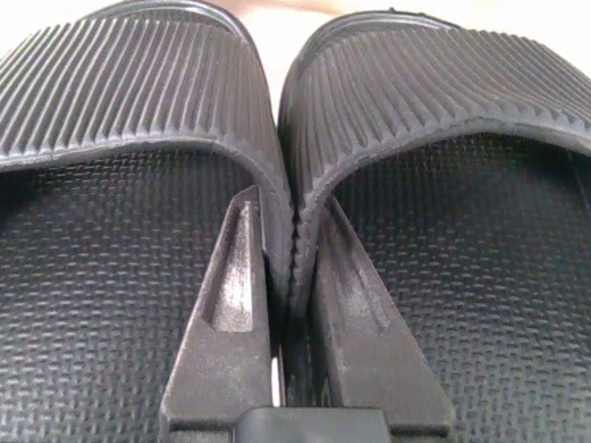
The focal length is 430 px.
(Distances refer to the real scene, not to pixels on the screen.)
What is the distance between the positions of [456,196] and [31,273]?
0.452 feet

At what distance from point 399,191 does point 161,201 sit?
0.079 m

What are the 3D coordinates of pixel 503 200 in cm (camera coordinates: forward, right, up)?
(14.8, 6.7, 0.7)

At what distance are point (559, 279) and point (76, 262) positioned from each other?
151 millimetres

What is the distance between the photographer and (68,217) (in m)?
0.135

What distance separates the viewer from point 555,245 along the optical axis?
0.483 feet

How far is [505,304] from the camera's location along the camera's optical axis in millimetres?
139

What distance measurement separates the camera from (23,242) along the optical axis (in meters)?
0.127

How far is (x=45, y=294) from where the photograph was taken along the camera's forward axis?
12.1 cm

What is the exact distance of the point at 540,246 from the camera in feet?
0.482

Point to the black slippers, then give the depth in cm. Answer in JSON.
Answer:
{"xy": [95, 290], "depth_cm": 12.4}

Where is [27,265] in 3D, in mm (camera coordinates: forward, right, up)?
(123, -82, -13)

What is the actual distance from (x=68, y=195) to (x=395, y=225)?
4.28 inches

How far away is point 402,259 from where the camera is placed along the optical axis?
0.141 m

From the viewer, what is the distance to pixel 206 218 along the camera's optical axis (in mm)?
137
